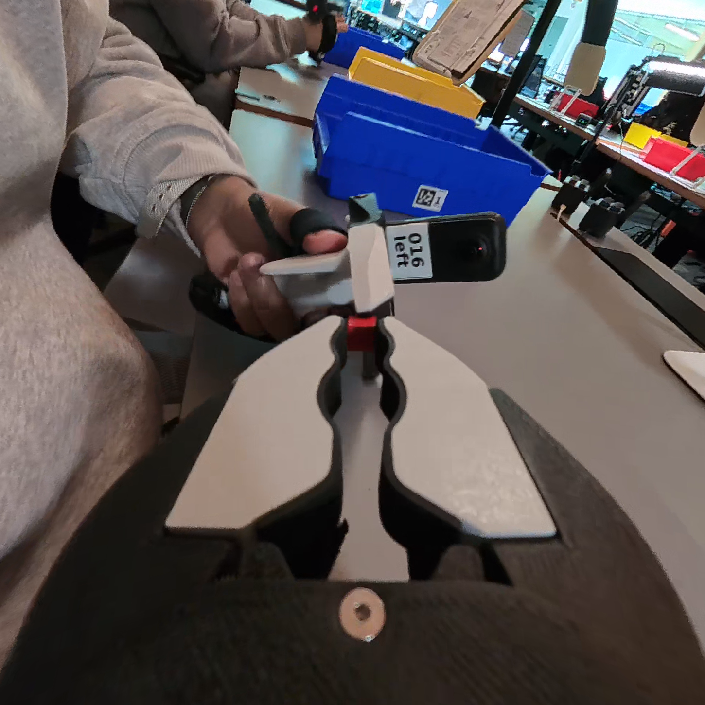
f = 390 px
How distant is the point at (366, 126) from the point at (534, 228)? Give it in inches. 14 inches
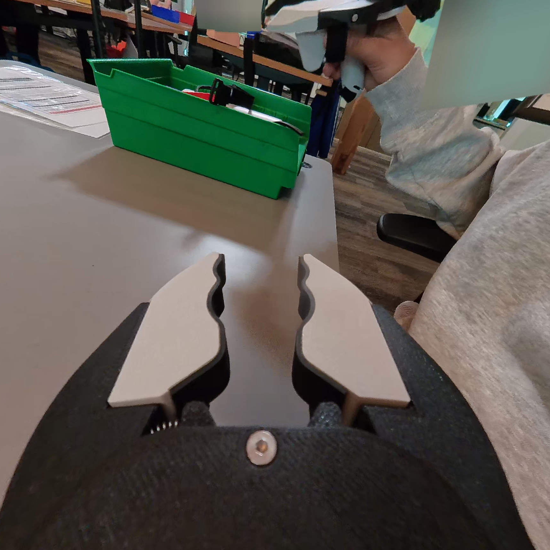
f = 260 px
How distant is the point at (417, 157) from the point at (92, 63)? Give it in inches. 17 inches
